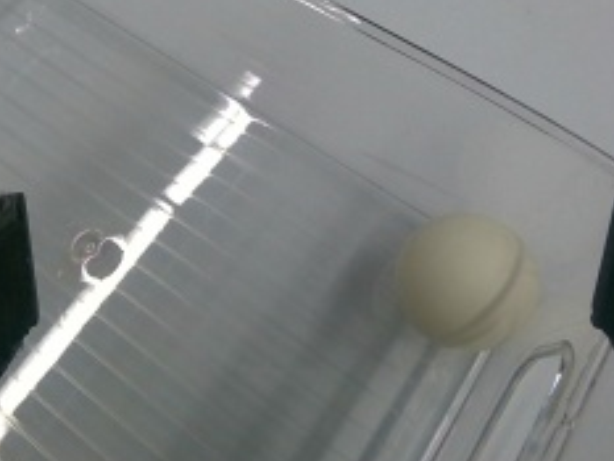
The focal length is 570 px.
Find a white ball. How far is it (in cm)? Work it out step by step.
Position in the image: (467, 277)
Endpoints: (399, 283), (536, 283)
Apparent size = 536 - 399 = 137 px
Physical size ≈ 3.7 cm
Distance from the camera = focal length × physical size / apparent size = 570 × 3.7 / 137 = 15.4 cm
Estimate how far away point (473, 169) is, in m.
0.21
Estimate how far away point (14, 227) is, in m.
0.08
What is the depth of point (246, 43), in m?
0.24
